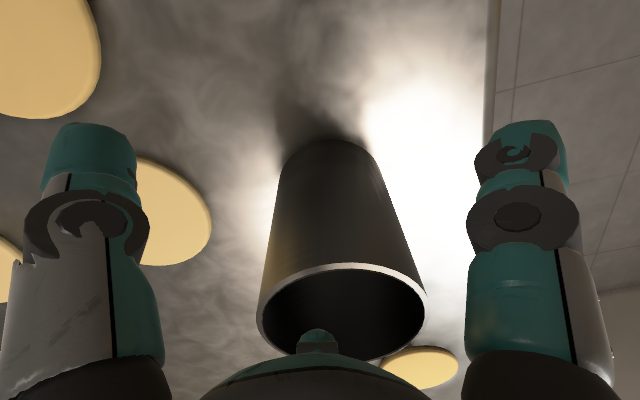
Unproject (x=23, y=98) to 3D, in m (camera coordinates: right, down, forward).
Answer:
(-0.277, -0.095, 0.282)

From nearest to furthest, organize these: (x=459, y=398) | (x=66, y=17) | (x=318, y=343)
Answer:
(x=318, y=343) → (x=66, y=17) → (x=459, y=398)

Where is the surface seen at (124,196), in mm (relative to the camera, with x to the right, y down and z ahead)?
(-52, -1, 80)

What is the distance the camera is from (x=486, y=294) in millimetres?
63

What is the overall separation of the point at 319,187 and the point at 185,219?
0.204m

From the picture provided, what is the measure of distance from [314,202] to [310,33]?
154 millimetres

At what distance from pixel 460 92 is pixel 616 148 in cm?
139.7

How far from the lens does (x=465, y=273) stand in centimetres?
45.9

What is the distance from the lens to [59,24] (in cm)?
24.8

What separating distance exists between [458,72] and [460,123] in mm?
54

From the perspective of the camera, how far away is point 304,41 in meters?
0.273

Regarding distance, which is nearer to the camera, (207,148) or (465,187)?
(207,148)

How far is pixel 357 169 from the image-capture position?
28.1cm

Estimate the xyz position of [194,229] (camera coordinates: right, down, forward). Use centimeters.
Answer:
(-15.8, 3.7, 37.8)

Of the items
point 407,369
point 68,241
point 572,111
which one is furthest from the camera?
point 572,111

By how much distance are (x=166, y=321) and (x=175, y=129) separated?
360 mm

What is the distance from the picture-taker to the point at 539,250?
0.063 meters

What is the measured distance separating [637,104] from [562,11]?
0.510 metres

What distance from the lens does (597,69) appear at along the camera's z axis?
3.401ft

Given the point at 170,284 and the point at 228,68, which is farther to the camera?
the point at 170,284

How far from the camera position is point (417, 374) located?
2.005 ft

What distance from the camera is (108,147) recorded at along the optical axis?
88 millimetres

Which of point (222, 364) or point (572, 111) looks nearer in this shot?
point (222, 364)
